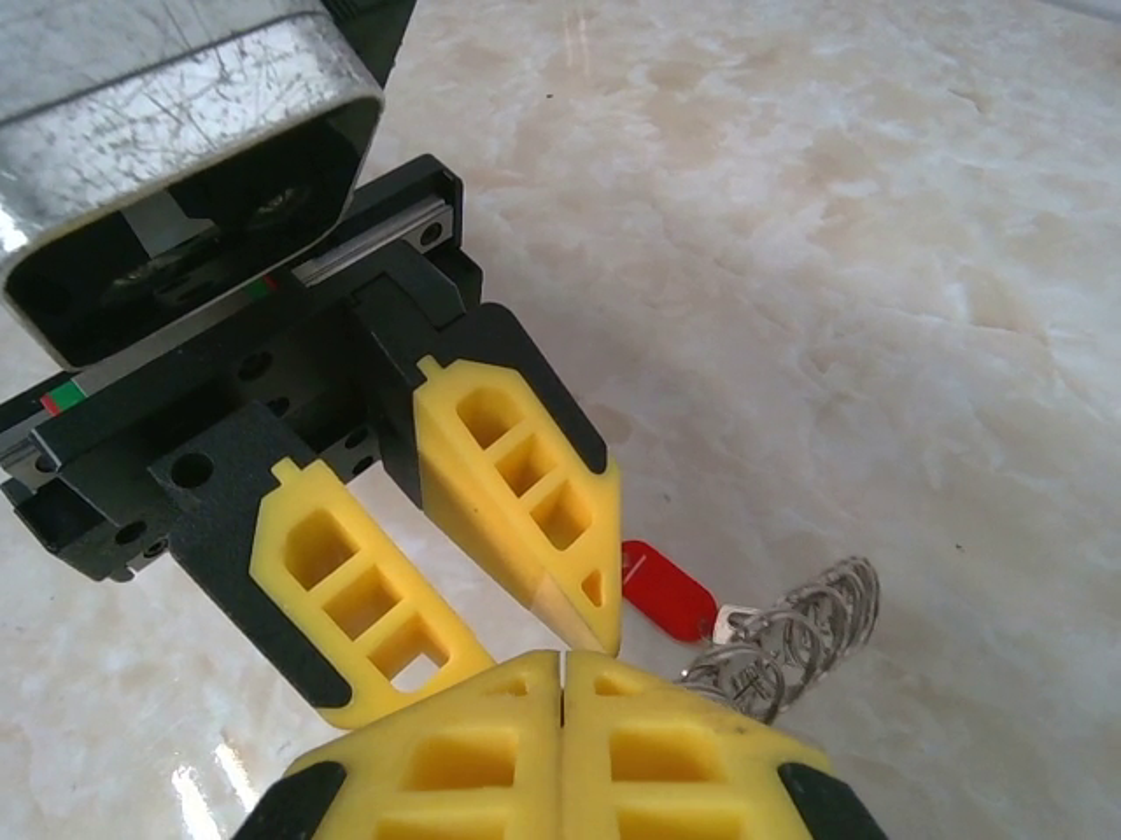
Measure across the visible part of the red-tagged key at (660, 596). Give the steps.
Actual size ~ 2.1 cm
Endpoints: (646, 615), (681, 571)
Apparent size = sqrt((681 - 646)**2 + (615 - 571)**2) = 56 px
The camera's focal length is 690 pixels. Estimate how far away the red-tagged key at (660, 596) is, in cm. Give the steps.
Depth = focal length * actual size / apparent size = 690 * 2.1 / 56 = 25.9 cm
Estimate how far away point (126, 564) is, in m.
0.14
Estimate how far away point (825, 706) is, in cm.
23.9
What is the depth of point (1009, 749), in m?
0.22
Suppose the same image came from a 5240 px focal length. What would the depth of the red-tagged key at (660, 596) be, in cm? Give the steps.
Depth = focal length * actual size / apparent size = 5240 * 2.1 / 56 = 196.5 cm
